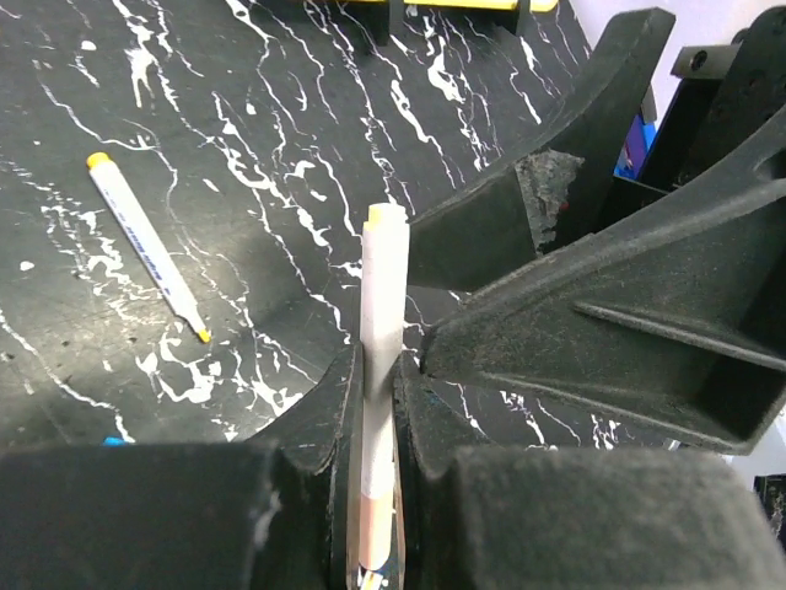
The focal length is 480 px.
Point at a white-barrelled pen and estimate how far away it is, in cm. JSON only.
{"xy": [107, 177], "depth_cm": 24.7}
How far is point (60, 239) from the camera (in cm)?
24.0
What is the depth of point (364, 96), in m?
0.352
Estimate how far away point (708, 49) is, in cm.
14.9
